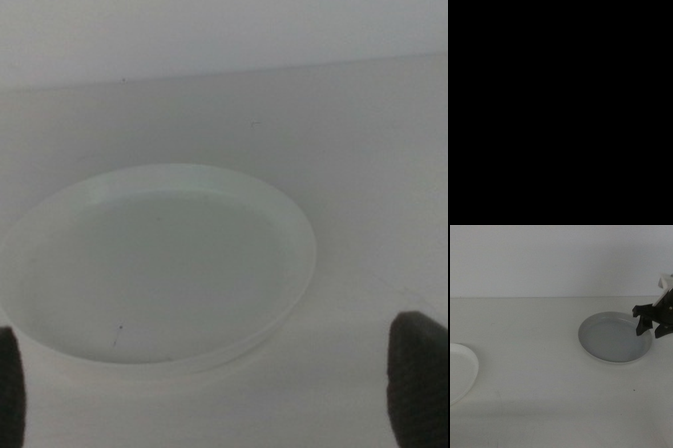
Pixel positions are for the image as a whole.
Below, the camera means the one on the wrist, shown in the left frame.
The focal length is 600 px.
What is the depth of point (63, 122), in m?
0.556
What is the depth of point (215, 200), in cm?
41.6
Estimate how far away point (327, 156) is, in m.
0.470
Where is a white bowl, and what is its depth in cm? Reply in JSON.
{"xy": [154, 262], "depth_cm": 36.8}
